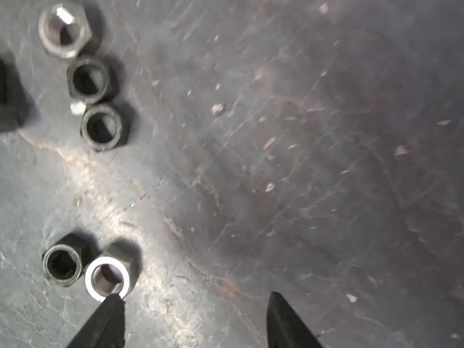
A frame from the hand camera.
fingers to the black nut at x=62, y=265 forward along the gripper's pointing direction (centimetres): 4.1
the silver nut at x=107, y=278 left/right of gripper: left
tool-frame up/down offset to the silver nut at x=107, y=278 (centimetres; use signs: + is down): 3.0
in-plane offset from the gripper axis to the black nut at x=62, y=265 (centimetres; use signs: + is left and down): [6.9, 2.1]
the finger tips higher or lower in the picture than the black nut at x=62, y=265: lower
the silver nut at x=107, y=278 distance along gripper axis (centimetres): 4.1
